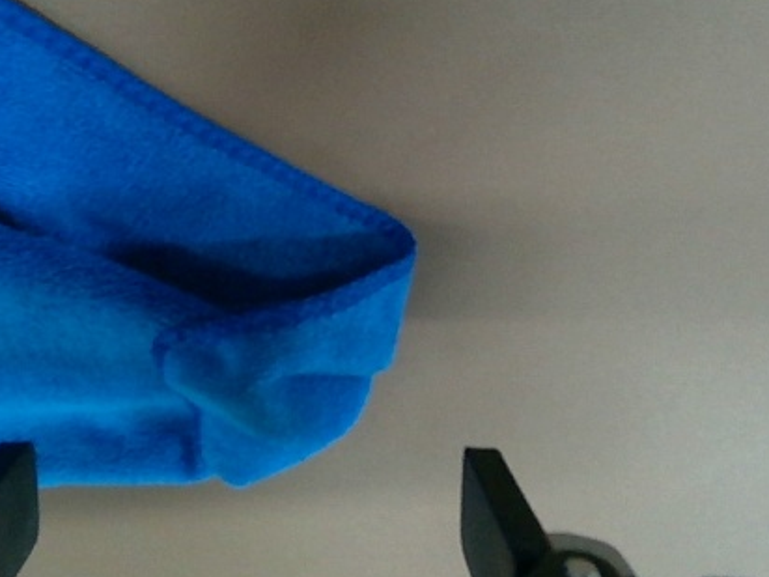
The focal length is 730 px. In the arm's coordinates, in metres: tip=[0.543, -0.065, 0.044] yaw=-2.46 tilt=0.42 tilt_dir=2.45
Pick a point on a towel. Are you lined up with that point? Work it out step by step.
Towel: pixel (260, 365)
Going straight down, the gripper lands at: (254, 439)
Offset right in the picture: about 0.003 m
Offset up in the picture: about 0.021 m
Picture right, in the arm's axes = (cos(yaw), sin(yaw)) = (cos(-2.46), sin(-2.46)) = (-0.777, -0.630)
Picture up, in the arm's axes = (-sin(yaw), cos(yaw)) = (0.630, -0.777)
Move = offset right * picture right + offset up * picture up = 0.003 * (-0.777, -0.630) + 0.021 * (0.630, -0.777) = (0.011, -0.018) m
Target = tip + move = (0.543, -0.065) + (0.011, -0.018) = (0.554, -0.083) m
Distance to move = sqrt(0.011^2 + (-0.018)^2) = 0.021 m
Lined up (within 0.02 m)? 0.021 >= 0.02, so no
